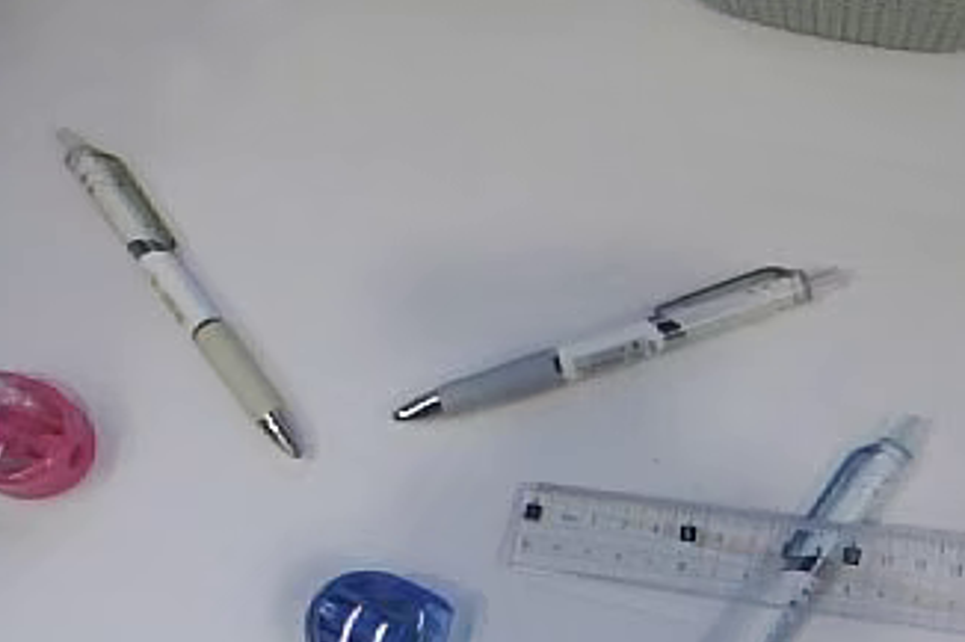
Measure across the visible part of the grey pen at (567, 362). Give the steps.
Physical size ≈ 14.5 cm
Endpoints: (402, 421), (826, 270)
Apparent size = √((826 - 402)² + (421 - 270)²) = 450 px
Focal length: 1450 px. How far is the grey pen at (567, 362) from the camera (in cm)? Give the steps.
Depth = focal length × physical size / apparent size = 1450 × 14.5 / 450 = 46.7 cm
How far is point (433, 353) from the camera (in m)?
0.474
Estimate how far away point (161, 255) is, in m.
0.483
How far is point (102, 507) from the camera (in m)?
0.469
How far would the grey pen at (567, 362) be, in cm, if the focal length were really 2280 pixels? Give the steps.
Depth = focal length × physical size / apparent size = 2280 × 14.5 / 450 = 73.5 cm
